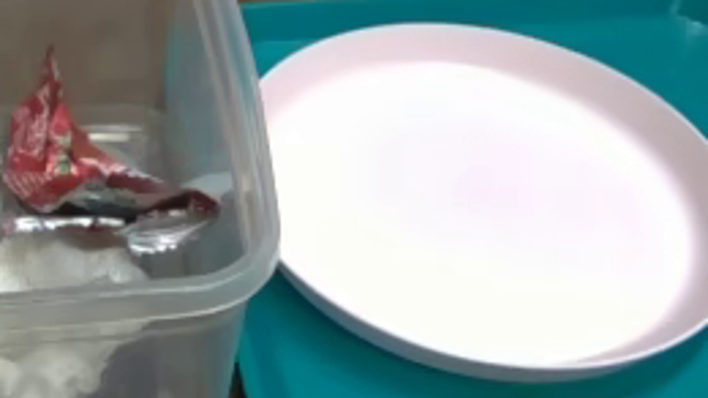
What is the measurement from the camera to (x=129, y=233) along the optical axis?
233 millimetres

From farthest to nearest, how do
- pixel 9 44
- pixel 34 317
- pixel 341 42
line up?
1. pixel 341 42
2. pixel 9 44
3. pixel 34 317

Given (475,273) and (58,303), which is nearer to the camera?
(58,303)

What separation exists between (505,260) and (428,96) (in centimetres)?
9.2

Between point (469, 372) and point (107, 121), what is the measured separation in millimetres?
164

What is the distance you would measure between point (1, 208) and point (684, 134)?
259 millimetres

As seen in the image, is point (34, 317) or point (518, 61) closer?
point (34, 317)

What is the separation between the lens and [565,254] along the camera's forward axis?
332 mm

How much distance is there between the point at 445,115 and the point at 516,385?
0.432 ft

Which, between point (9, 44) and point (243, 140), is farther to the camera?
point (9, 44)

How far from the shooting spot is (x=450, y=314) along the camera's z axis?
0.304 metres

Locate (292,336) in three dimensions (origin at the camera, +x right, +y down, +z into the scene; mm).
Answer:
(-21, 44, 290)

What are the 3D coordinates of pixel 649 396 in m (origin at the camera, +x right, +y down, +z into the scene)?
(0.091, 0.062, 0.295)

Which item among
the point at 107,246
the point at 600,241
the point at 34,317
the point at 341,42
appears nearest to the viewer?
the point at 34,317

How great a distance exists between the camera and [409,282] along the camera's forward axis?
31.1 cm

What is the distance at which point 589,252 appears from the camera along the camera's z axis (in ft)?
1.099

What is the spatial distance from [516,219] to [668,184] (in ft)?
0.210

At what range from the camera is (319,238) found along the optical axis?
319 mm

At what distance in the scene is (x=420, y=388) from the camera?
284mm

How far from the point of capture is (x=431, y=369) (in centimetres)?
28.9

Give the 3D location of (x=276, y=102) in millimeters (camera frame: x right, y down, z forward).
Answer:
(-32, -39, 355)

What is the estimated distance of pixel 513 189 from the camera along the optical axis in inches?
13.98

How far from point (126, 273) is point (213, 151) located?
0.142ft
